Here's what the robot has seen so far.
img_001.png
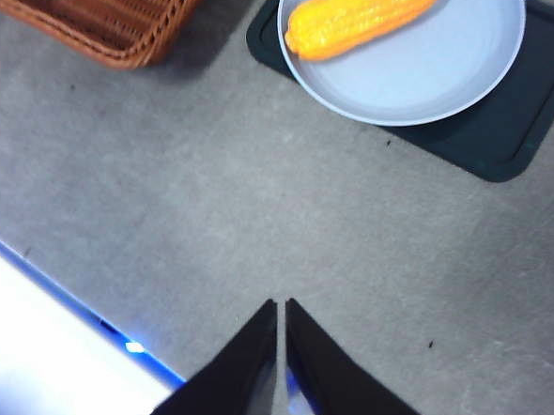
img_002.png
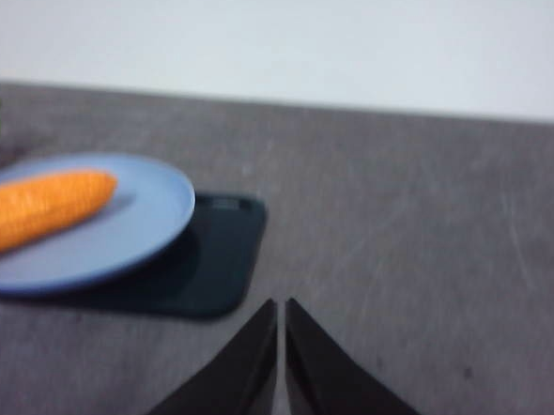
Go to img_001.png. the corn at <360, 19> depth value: 34.3 cm.
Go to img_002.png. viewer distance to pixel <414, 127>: 63.9 cm.
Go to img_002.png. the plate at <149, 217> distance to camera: 37.8 cm.
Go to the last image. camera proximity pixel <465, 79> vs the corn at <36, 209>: The corn at <36, 209>.
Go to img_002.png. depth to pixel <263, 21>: 65.6 cm.
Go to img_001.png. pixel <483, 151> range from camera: 34.8 cm.
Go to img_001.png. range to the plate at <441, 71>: 36.2 cm.
